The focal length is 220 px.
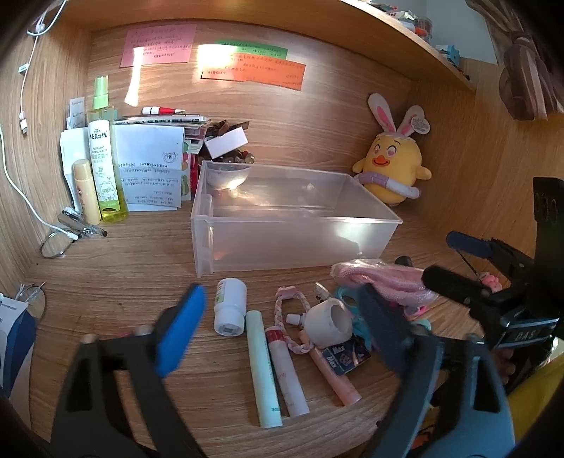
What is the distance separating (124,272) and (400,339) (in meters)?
0.26

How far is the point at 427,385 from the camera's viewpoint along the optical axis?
0.130ft

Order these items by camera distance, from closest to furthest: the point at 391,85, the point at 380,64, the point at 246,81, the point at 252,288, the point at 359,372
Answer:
the point at 359,372
the point at 252,288
the point at 246,81
the point at 380,64
the point at 391,85

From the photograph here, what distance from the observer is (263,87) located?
370mm

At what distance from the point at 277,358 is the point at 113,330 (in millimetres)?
154

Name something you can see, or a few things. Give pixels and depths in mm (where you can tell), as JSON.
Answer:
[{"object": "pink braided cord", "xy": [278, 306]}, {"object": "mint tube", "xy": [263, 370], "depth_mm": 139}, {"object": "pink-white tube", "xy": [287, 373], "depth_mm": 139}, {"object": "white pill bottle", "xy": [229, 310], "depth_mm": 167}, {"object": "green spray bottle", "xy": [106, 162], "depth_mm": 206}, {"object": "clear plastic bin", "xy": [300, 242]}]

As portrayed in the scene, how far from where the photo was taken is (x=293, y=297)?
215 mm

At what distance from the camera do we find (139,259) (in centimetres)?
21.9

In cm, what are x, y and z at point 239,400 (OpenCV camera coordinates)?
(-3.2, 13.1, 12.5)

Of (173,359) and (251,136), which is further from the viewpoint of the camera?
(251,136)

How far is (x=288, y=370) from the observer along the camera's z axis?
14.1 cm

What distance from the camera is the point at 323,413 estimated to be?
4.81 inches

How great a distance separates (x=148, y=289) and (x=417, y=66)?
62.5cm

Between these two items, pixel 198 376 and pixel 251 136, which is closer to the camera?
pixel 198 376

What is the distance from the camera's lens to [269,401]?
0.393 ft

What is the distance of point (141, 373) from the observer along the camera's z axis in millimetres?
45

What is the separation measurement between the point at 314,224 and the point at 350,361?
13.8 cm

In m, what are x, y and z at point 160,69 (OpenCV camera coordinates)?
(-0.231, -0.303, 0.278)
